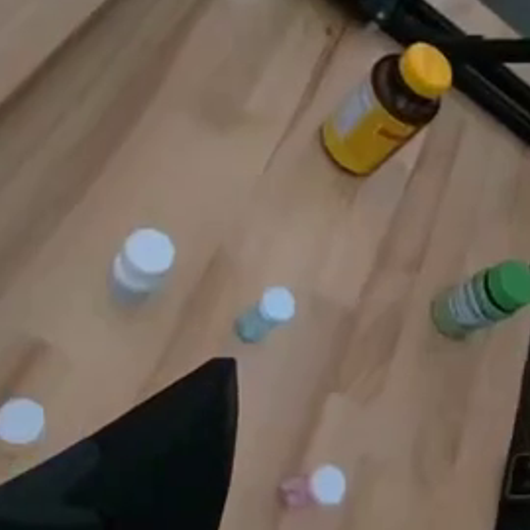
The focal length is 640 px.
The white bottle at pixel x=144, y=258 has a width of 33 mm.
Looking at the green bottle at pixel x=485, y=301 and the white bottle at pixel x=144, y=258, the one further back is the green bottle.
